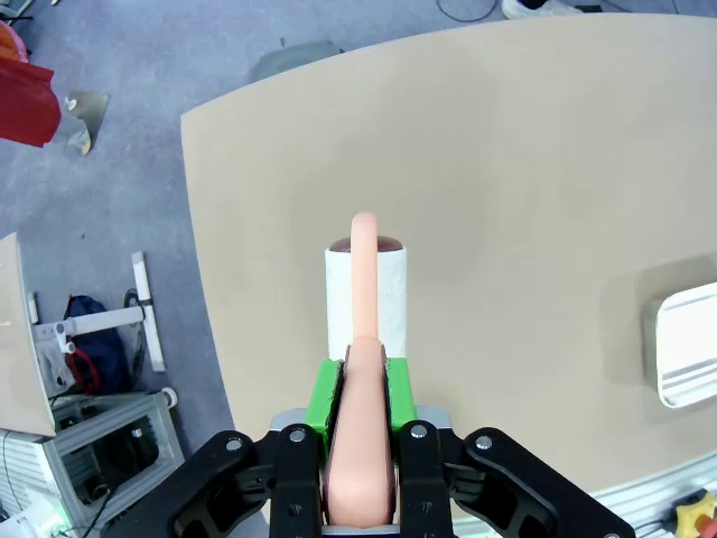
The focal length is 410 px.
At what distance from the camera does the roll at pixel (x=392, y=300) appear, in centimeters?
19.2 centimeters.

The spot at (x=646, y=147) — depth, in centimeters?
38.0 centimeters.

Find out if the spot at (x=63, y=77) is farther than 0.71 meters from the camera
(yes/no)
Yes.

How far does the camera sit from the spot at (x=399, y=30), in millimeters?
1270 millimeters.

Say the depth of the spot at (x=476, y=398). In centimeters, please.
43.4 centimeters.

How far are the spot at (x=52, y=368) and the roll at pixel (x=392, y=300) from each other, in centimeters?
230.4 centimeters.

